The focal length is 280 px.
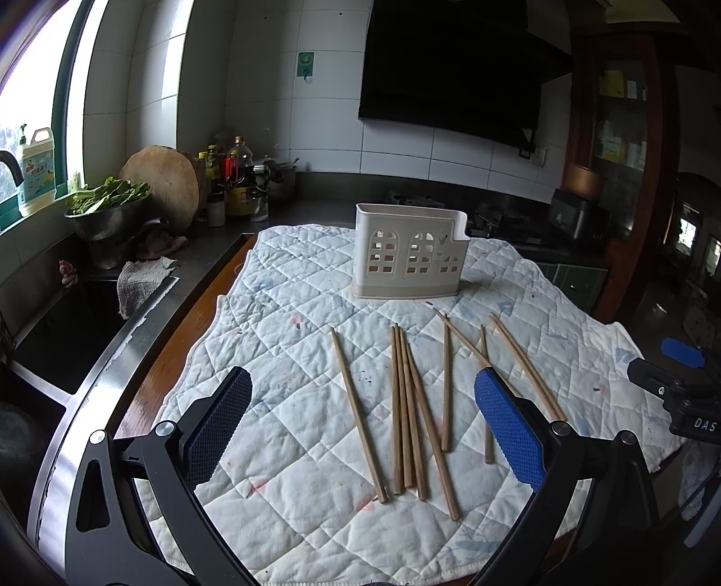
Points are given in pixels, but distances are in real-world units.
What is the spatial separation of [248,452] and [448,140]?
4.595 feet

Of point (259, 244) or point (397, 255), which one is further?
point (259, 244)

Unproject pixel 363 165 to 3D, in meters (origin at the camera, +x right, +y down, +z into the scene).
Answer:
(0.001, -0.592, 1.217)

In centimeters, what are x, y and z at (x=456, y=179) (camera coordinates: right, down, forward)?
(47.0, -56.5, 127.2)

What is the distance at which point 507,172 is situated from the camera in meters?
1.253

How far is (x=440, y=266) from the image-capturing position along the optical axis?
1.518 ft

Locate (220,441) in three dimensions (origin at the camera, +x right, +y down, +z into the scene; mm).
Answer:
(-48, 50, 74)

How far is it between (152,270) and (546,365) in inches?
32.55

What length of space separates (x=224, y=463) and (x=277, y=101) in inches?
52.87

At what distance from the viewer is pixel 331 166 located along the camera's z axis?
120.6cm

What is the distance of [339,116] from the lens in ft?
3.566

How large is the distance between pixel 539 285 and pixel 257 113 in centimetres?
130.8

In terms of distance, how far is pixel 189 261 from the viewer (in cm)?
59.5

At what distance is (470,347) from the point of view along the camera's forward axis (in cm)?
36.4

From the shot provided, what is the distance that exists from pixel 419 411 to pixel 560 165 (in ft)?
5.560

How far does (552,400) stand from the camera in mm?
275

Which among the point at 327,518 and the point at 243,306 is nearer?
the point at 327,518

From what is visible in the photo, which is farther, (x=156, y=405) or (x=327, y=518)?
(x=156, y=405)

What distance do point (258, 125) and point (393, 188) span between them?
720 millimetres

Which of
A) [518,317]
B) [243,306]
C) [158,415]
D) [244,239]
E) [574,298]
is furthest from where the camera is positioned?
[574,298]

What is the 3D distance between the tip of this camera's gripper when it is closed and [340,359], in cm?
20.8

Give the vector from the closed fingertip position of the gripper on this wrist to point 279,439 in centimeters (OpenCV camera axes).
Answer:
(-8.1, 10.8, 10.3)

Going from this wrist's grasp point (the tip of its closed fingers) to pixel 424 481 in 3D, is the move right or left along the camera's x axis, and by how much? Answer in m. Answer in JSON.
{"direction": "right", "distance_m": 0.054}

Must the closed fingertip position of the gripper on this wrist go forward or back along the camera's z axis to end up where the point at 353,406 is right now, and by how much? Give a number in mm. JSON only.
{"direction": "forward", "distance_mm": 144}

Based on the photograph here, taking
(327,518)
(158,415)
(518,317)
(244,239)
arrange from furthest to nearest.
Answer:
(244,239) > (518,317) > (158,415) > (327,518)

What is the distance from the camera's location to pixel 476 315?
1.476 ft

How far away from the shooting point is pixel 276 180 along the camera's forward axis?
94.2 centimetres
